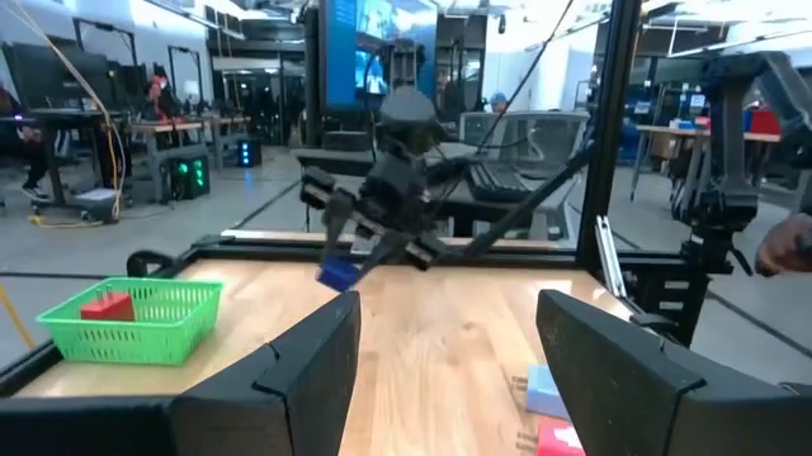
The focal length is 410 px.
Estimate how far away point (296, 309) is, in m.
0.586
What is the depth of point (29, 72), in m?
3.479
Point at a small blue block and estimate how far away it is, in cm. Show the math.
Position in the image: (339, 272)
Edges: (323, 267), (354, 282)
Apparent size = √((354 - 323)² + (282 - 267)²) = 34 px
Actual size ≈ 3.4 cm
Depth = focal length × actual size / apparent size = 410 × 3.4 / 34 = 41.0 cm
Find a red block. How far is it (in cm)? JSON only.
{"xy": [111, 305], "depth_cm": 45.7}
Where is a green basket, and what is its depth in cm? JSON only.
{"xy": [156, 340], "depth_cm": 43.2}
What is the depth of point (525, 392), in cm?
43.2
